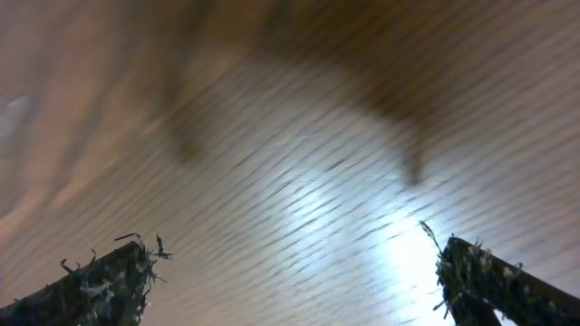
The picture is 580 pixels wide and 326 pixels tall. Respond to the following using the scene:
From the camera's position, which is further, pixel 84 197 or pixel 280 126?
pixel 84 197

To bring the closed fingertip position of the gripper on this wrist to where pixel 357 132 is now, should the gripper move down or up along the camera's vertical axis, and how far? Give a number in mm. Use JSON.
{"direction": "up", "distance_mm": 46}

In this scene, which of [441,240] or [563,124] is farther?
[441,240]

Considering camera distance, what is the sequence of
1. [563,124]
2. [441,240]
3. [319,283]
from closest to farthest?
[563,124] < [441,240] < [319,283]

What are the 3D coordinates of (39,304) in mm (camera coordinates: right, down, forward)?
(-52, 30, 61)

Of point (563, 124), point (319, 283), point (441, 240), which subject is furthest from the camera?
point (319, 283)

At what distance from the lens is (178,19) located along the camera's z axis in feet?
0.337

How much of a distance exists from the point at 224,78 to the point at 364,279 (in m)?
0.109

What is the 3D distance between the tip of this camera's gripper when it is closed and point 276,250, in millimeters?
45

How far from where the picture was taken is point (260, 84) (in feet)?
0.355

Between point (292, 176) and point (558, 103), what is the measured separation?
9.5 cm

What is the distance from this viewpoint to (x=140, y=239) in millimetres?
149

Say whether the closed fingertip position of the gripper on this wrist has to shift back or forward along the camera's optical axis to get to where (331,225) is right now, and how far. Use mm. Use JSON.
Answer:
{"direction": "forward", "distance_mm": 34}

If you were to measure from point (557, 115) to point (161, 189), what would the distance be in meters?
0.156

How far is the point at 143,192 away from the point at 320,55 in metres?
0.100

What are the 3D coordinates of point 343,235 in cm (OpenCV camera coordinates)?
(2.5, 3.3, 13.0)

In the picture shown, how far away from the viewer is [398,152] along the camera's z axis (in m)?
0.111

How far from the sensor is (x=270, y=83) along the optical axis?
108 millimetres

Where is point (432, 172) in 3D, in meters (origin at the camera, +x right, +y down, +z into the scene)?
(0.056, 0.004, 0.112)

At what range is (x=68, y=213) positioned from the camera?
0.490ft

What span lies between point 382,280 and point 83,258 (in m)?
0.160

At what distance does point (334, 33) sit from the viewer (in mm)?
97

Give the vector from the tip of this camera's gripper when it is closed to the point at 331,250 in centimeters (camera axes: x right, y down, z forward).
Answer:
(2.0, 0.6, 3.9)

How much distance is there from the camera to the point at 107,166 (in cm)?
13.3

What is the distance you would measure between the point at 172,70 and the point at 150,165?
4.4 cm

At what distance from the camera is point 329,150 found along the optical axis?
0.115 metres

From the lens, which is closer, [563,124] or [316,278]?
[563,124]
